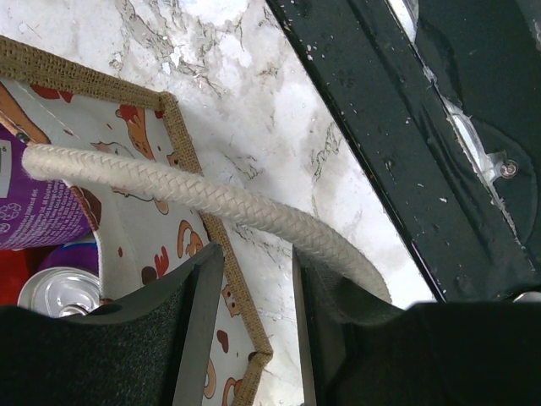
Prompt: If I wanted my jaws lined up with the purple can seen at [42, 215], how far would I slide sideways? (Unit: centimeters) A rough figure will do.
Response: 9 cm to the left

